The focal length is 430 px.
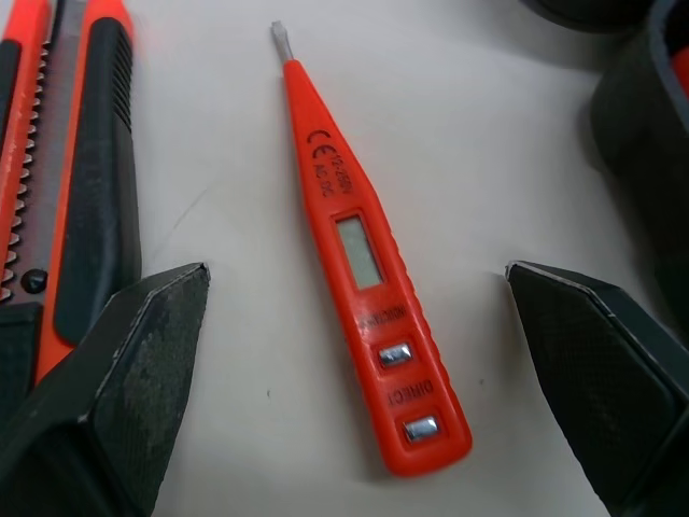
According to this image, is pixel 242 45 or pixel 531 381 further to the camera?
pixel 242 45

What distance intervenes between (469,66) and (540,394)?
0.10 m

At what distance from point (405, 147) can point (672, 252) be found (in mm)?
71

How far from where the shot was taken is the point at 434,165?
0.12 m

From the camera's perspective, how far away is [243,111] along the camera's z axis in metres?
0.12

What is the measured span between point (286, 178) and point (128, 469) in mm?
76

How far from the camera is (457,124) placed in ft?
0.40

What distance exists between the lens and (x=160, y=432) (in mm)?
70

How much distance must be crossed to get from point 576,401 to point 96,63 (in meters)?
0.14

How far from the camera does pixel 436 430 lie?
0.08 meters

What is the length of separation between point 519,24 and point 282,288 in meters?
0.12

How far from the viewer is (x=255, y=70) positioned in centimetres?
12.7

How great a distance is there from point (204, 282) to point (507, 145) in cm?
9.0

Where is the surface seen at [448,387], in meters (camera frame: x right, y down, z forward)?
(0.021, 0.027, 0.087)

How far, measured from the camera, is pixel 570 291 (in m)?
0.07

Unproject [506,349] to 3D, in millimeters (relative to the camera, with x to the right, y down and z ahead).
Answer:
(37, 21, 98)

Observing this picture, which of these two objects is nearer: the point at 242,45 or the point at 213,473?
the point at 213,473

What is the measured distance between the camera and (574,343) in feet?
0.24

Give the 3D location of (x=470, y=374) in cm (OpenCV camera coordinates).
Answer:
(2.8, 2.6, 9.5)

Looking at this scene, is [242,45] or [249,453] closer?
[249,453]

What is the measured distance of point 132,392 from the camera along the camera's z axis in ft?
0.20
